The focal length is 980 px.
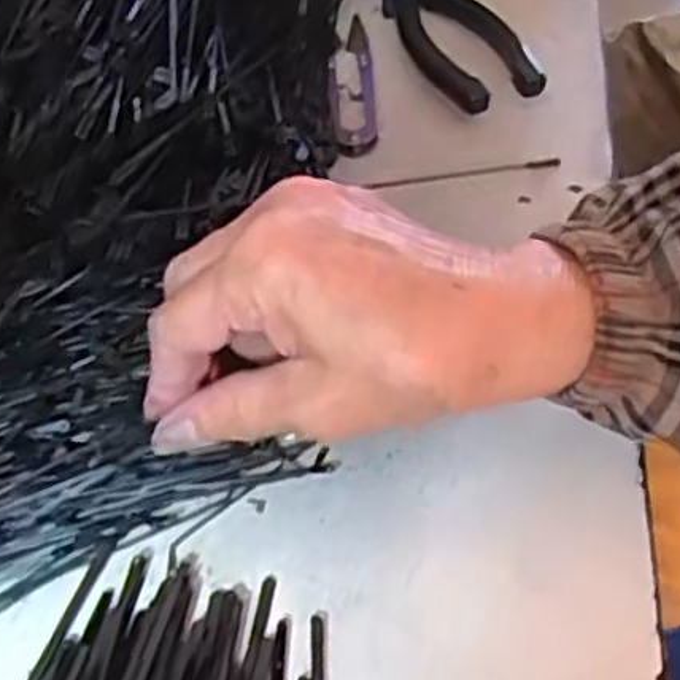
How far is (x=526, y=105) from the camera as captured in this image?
1.448ft

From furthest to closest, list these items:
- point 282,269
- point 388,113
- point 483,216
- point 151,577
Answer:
point 388,113, point 483,216, point 151,577, point 282,269

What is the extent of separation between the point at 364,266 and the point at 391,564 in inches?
3.97

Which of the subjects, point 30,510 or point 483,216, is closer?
point 30,510

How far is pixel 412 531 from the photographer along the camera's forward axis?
325mm

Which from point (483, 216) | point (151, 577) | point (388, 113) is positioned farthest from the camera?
point (388, 113)

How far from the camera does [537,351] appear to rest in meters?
0.280

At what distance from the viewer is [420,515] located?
1.072 feet

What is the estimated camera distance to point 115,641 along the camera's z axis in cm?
30.8

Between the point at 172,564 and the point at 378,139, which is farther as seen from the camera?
the point at 378,139

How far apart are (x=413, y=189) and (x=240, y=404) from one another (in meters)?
0.134

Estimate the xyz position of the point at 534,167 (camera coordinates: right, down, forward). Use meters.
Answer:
(0.085, -0.076, 0.420)

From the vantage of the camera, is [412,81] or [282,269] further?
[412,81]

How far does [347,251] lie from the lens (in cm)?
28.3

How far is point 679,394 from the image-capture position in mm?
280

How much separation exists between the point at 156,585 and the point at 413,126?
0.228 metres

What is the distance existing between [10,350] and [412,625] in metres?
0.169

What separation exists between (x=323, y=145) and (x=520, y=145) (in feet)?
0.289

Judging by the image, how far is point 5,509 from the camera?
33.2 cm

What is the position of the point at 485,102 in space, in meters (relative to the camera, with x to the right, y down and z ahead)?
(0.065, -0.107, 0.431)

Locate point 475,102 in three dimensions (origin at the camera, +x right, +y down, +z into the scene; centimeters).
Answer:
(6.1, -10.7, 43.0)

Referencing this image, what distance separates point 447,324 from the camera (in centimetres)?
27.5

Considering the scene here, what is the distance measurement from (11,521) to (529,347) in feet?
0.574
